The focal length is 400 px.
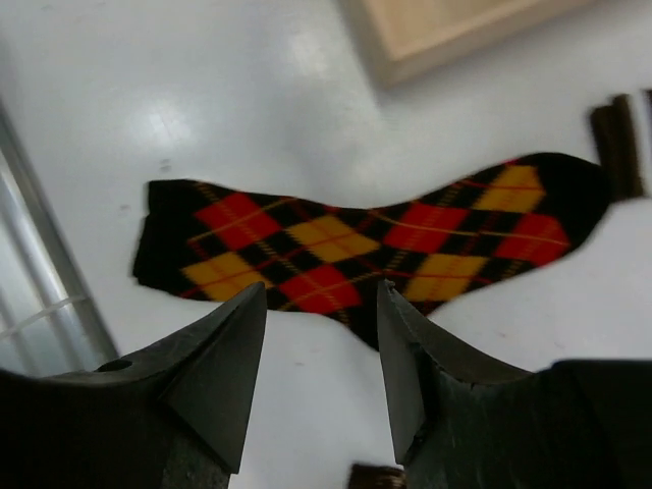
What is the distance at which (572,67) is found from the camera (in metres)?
0.28

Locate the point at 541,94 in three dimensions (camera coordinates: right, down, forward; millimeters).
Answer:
(144, -103, 276)

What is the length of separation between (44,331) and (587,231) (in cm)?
37.5

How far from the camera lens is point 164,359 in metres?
0.08

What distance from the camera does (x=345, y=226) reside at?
0.26 m

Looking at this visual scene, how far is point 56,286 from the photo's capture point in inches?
10.68

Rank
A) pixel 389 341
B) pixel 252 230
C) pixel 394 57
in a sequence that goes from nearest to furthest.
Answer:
pixel 389 341
pixel 394 57
pixel 252 230

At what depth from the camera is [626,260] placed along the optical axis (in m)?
0.28

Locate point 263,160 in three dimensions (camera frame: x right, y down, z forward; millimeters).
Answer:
(-48, -56, 273)

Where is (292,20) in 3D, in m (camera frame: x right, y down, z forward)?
(-0.028, -0.151, 0.271)

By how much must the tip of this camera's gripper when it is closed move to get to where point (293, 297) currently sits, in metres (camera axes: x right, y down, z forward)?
(-0.022, 0.019, 0.121)

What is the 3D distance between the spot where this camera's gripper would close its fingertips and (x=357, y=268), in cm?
11.8

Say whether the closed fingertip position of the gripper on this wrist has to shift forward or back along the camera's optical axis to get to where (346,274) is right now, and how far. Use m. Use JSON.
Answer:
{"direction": "forward", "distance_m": 0.117}

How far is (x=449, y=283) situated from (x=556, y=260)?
75mm

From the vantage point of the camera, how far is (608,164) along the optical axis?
273 mm

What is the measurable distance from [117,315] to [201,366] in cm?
23.1

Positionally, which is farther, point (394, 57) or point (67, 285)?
point (67, 285)

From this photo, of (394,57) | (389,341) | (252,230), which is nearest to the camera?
(389,341)

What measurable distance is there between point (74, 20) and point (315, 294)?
24.8cm

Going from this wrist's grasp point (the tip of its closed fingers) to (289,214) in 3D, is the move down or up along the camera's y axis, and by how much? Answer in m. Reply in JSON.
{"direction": "up", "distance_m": 0.037}

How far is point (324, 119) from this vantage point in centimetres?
27.3

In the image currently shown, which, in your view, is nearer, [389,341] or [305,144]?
[389,341]

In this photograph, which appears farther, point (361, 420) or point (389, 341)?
point (361, 420)

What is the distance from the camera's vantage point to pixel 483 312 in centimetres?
27.9

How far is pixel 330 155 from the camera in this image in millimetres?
274

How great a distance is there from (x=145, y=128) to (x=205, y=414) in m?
0.24

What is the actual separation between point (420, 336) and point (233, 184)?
0.21 metres
